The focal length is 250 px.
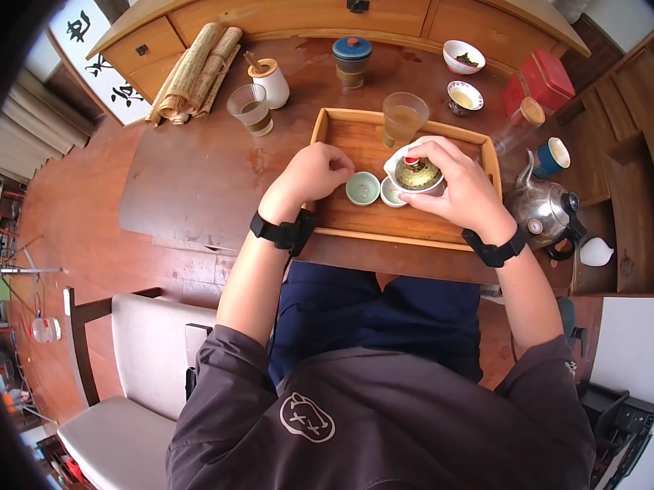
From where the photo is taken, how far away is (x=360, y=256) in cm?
44.1

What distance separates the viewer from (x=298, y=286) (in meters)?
0.538

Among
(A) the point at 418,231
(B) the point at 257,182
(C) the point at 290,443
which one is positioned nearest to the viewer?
(C) the point at 290,443

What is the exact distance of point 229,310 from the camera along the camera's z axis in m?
0.324

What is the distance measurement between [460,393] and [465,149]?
46.2cm

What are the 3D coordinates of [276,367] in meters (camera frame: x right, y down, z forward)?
(-0.114, 0.257, 0.481)

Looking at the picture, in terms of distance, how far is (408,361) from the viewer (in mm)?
350

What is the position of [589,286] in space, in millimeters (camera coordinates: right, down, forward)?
(1742, 264, 957)

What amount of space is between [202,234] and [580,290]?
2.041 metres

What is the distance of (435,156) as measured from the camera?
25.8cm

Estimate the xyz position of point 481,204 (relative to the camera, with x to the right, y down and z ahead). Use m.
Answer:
(0.183, -0.050, 0.255)

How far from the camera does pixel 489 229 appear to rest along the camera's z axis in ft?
0.854

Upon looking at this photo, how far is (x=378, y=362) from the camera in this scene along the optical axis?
1.188 feet

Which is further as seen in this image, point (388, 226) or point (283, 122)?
point (283, 122)

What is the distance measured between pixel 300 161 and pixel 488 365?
1245mm

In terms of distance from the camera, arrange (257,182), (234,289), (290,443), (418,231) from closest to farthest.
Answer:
1. (290,443)
2. (234,289)
3. (418,231)
4. (257,182)

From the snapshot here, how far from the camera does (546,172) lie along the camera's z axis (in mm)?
390

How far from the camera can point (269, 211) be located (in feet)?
1.003

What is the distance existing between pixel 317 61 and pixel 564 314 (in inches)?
56.48

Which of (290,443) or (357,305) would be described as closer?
(290,443)

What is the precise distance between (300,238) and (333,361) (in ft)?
0.685

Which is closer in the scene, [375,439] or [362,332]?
[375,439]

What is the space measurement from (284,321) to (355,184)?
1.032 feet
